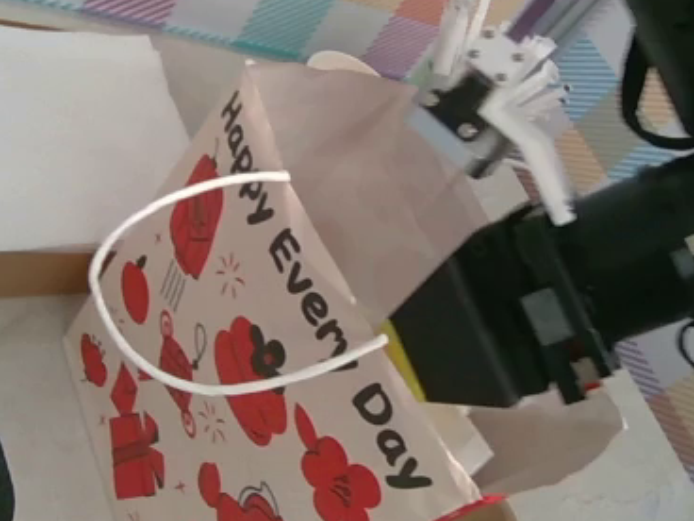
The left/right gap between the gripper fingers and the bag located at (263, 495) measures 5 centimetres left.
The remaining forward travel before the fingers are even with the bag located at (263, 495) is 17 centimetres.
